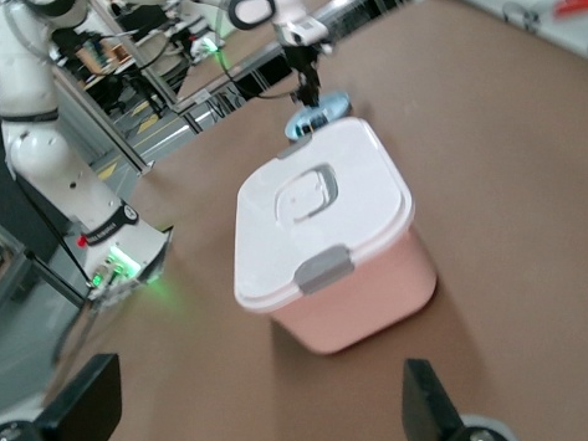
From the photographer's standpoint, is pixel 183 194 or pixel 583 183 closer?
pixel 583 183

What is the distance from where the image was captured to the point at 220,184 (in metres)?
1.260

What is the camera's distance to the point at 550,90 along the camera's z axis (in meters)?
0.778

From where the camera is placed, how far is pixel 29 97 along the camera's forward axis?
895 millimetres

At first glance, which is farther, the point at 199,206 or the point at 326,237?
the point at 199,206

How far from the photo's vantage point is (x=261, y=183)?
756 millimetres

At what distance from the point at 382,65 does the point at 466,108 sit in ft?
1.406

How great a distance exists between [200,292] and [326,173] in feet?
1.294

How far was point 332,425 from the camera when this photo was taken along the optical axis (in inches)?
21.89

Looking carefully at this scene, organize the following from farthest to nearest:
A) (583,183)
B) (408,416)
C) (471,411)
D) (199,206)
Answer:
(199,206) → (583,183) → (471,411) → (408,416)

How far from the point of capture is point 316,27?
3.355 feet

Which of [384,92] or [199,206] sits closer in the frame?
[384,92]

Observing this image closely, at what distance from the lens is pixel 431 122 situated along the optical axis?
35.77 inches

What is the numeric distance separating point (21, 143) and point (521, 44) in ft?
3.266

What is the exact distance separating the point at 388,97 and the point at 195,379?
724 mm

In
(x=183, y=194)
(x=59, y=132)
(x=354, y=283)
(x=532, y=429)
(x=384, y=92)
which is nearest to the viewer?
(x=532, y=429)

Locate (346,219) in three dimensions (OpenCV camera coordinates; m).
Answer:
(0.061, -0.002, 0.566)

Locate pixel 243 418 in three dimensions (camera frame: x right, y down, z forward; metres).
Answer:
(-0.066, 0.256, 0.639)

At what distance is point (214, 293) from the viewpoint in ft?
2.930

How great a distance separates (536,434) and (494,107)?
1.866 feet

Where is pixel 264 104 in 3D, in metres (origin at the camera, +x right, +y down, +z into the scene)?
(-0.097, -0.377, 1.549)

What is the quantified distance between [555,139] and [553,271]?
24.5 centimetres

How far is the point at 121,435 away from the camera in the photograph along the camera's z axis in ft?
2.457
